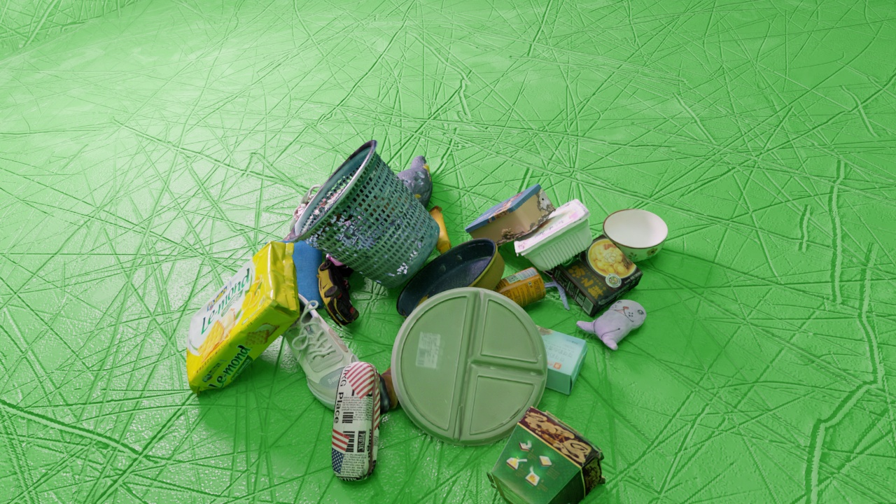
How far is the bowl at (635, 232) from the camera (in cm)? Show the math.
Edges: (602, 231), (668, 231)
Physical size ≈ 11.9 cm
Apparent size = 668 − 602 = 66 px
Focal length ≈ 640 px
Distance from the camera = focal length × physical size / apparent size = 640 × 11.9 / 66 = 115.4 cm
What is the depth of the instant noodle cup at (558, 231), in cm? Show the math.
Edges: (517, 255), (582, 203)
Physical size ≈ 14.4 cm
Apparent size = √((582 − 517)² + (255 − 203)²) = 83 px
Distance from the camera = focal length × physical size / apparent size = 640 × 14.4 / 83 = 111.0 cm
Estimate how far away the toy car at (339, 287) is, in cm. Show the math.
Edges: (329, 257), (339, 325)
Physical size ≈ 11.9 cm
Apparent size = √((339 − 329)² + (325 − 257)²) = 69 px
Distance from the camera = focal length × physical size / apparent size = 640 × 11.9 / 69 = 110.4 cm
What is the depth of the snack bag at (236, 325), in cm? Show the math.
Edges: (187, 375), (295, 269)
Physical size ≈ 24.2 cm
Apparent size = √((295 − 187)² + (375 − 269)²) = 151 px
Distance from the camera = focal length × physical size / apparent size = 640 × 24.2 / 151 = 102.6 cm
